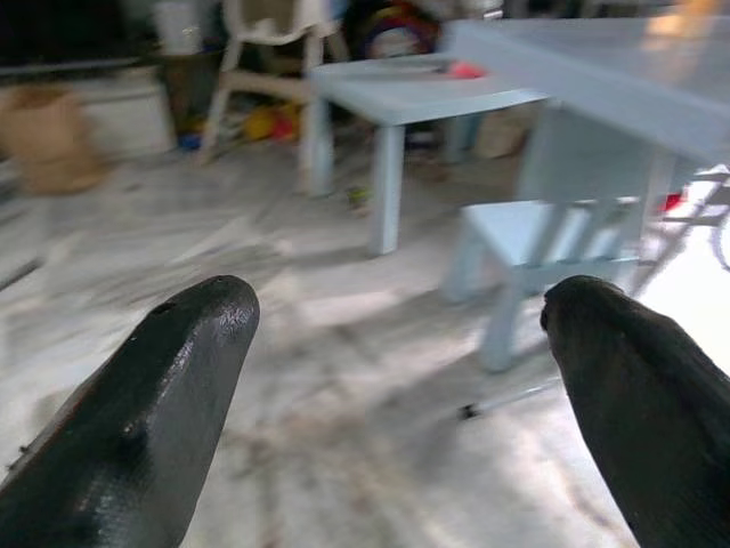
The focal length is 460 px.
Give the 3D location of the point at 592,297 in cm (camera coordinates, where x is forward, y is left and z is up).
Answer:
(8.8, -4.4, -0.5)

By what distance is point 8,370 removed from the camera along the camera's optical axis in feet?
3.45

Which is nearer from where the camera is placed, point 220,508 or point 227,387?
point 227,387

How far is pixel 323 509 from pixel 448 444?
0.891ft

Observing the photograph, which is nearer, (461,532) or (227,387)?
(227,387)

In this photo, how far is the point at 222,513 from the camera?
82.5 centimetres

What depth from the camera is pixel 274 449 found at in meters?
0.91

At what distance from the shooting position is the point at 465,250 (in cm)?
115.2

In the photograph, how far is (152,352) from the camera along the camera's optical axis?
6.7 cm

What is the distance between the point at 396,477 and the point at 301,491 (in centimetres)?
17.8

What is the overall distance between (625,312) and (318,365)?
103.0 cm

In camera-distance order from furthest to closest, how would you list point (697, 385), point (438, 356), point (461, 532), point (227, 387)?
point (438, 356) > point (461, 532) > point (227, 387) > point (697, 385)

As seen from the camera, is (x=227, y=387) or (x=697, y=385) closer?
(x=697, y=385)

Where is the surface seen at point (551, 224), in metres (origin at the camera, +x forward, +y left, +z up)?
(0.859, -0.347, 0.082)

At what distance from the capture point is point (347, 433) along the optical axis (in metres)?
0.94

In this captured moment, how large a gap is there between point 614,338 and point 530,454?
94.8cm

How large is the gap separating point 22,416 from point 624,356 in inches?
47.14

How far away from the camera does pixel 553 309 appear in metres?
0.10

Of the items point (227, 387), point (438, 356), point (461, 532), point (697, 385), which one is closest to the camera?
point (697, 385)

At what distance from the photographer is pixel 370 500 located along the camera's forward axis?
84.4 cm

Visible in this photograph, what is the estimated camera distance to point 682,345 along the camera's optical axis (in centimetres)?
7.0

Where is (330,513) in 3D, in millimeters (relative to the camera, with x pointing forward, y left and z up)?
(828, 62, -439)

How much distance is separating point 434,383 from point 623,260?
47.8 cm
